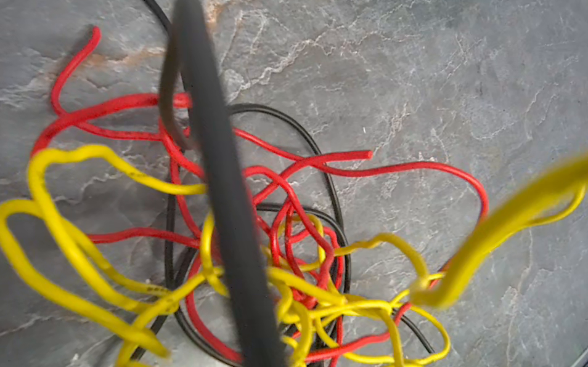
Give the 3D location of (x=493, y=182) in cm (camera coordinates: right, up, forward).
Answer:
(15.9, -0.1, 34.2)

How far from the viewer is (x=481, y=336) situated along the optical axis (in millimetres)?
300

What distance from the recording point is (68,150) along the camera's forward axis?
0.468 ft

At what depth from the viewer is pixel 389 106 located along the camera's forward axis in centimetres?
26.9

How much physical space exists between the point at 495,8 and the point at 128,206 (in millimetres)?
367

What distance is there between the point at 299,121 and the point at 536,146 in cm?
29.1

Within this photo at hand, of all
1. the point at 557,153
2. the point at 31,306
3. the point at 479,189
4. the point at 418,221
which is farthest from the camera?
the point at 557,153

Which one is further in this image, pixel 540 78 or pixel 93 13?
pixel 540 78

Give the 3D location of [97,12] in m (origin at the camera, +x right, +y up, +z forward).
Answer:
(-0.076, 0.061, 0.162)

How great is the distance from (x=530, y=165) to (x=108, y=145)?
0.37 metres

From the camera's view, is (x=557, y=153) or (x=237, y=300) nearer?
(x=237, y=300)

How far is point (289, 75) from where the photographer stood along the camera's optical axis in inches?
8.67

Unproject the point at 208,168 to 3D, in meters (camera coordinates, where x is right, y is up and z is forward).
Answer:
(-0.013, 0.002, 0.064)

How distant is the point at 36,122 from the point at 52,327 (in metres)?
0.07

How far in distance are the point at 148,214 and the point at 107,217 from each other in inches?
0.61

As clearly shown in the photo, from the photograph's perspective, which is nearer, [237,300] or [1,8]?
[237,300]

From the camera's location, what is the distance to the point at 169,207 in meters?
0.17

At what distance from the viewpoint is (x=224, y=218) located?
59 millimetres

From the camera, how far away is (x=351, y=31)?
25.7 centimetres

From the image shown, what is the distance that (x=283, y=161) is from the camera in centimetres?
20.9

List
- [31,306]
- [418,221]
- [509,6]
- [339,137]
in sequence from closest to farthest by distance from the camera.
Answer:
[31,306], [339,137], [418,221], [509,6]

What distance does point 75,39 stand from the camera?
0.510ft

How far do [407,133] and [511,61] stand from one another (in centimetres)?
18.6
